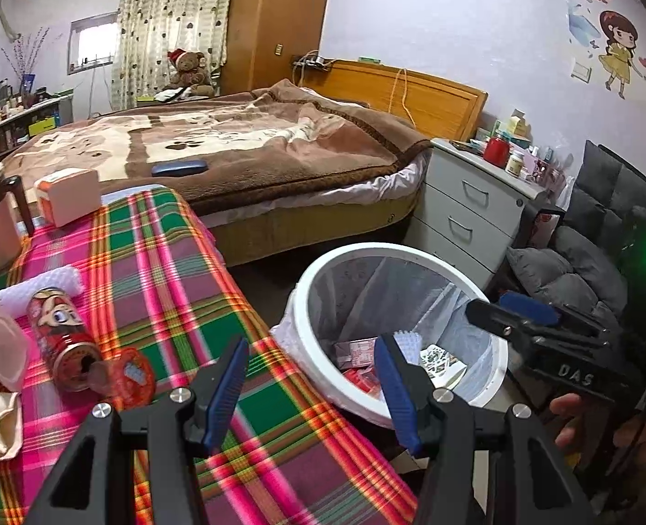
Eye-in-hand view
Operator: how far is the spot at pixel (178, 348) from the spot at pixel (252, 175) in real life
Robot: 0.498 metres
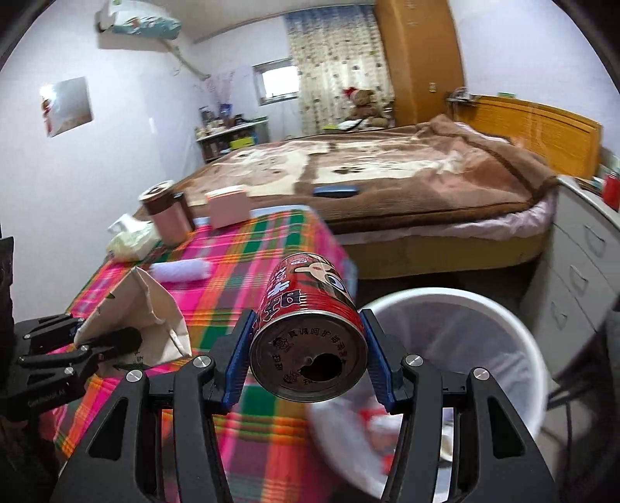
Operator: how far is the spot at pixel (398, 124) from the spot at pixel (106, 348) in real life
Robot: 2.666 metres
